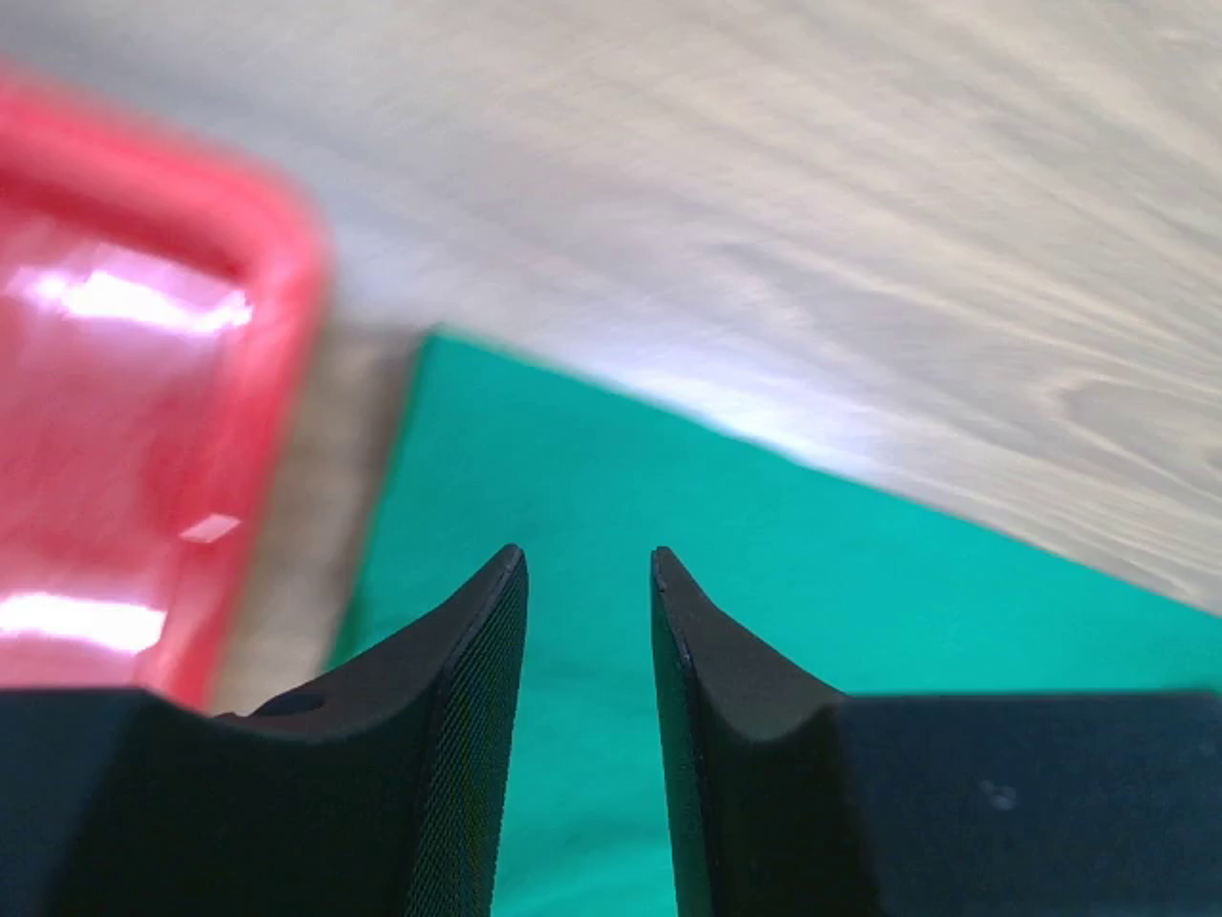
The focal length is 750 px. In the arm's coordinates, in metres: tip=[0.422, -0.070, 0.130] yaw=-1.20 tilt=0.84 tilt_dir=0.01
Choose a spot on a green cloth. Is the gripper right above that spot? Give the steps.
Green cloth: at (884, 593)
Going straight down, the gripper lands at: (478, 493)
Gap right in the picture ≈ 0.172 m
Gap up in the picture ≈ -0.053 m
Picture right, in the arm's axes = (cos(yaw), sin(yaw)) = (cos(-1.20), sin(-1.20)) = (0.362, -0.932)
Picture up, in the arm's axes = (-sin(yaw), cos(yaw)) = (0.932, 0.362)
Move = gap right × picture right + gap up × picture up = 0.172 × (0.362, -0.932) + (-0.053) × (0.932, 0.362) = (0.013, -0.179) m
Goal = tip + move = (0.422, -0.070) + (0.013, -0.179) = (0.435, -0.249) m
Distance to move = √(0.013² + (-0.179)²) = 0.179 m
Lined up (within 0.02 m)? 0.179 ≥ 0.02, so no
